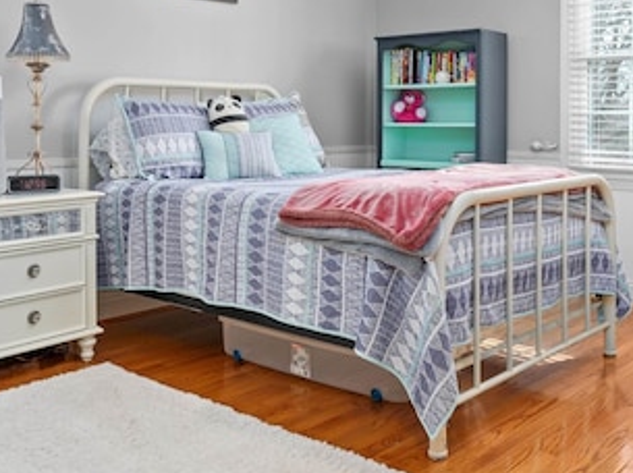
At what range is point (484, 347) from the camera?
305 centimetres

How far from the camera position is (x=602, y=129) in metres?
4.63

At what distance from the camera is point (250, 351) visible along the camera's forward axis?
3.53 meters

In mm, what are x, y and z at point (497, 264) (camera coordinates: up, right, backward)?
(-94, 643, -2821)

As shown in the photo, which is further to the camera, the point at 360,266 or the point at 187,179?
the point at 187,179

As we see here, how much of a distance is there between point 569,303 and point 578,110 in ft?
5.73

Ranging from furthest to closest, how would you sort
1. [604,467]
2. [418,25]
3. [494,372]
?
[418,25], [494,372], [604,467]

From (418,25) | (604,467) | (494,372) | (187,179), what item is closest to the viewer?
(604,467)

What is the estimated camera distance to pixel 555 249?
124 inches

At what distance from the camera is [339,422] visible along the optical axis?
2848mm

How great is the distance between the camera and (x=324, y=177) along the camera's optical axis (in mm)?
4026

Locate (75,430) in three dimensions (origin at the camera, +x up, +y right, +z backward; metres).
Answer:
(-0.64, -0.81, -2.74)

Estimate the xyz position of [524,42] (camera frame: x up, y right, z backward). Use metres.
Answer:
(1.23, 1.32, -4.86)

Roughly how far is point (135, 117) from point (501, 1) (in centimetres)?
254

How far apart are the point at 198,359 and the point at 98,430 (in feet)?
2.87

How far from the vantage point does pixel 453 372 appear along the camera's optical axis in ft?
8.19

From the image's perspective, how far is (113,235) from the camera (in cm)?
376

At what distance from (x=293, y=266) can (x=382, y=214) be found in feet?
1.62

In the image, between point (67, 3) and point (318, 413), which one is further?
point (67, 3)

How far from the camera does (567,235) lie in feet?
10.6

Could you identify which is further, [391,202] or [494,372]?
[494,372]

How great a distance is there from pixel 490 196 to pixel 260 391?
3.97 ft

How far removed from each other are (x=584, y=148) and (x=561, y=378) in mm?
1884
